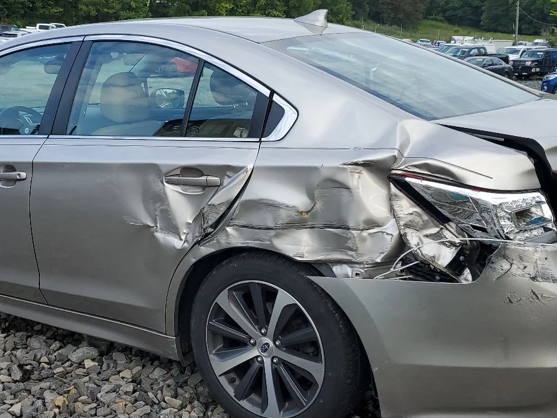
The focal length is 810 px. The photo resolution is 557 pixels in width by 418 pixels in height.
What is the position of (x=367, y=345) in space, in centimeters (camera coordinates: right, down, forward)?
(30, 47, 277)

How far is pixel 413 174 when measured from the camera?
2.70m

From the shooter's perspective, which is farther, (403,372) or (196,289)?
(196,289)

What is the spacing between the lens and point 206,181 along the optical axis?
121 inches

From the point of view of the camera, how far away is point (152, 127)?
3.36 meters

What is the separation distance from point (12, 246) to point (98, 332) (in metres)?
0.61

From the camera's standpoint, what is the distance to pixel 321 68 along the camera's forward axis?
10.4 ft

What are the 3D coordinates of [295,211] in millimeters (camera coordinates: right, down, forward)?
(60, 10, 2853)

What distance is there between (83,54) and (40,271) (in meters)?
1.02

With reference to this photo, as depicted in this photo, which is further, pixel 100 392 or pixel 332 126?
pixel 100 392

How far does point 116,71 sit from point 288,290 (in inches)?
53.7

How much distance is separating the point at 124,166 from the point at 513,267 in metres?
1.59

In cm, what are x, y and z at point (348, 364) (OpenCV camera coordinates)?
(25, 55, 284)

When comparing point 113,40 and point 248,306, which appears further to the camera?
point 113,40

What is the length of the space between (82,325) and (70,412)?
16.8 inches

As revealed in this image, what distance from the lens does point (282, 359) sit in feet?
9.87

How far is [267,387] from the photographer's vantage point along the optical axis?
3.08 meters

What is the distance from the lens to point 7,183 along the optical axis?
12.1 feet

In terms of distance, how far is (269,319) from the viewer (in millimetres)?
2994

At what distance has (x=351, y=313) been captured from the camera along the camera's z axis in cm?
277

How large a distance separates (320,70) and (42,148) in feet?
4.40
